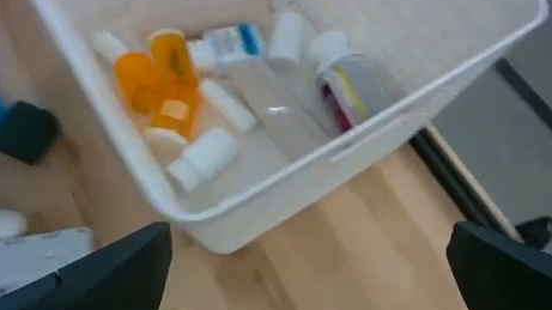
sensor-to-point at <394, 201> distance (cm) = 43.3
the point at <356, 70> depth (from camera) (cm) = 43.2
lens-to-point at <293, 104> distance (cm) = 45.7
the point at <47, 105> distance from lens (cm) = 45.1
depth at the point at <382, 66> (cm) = 44.6
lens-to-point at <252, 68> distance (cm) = 45.1
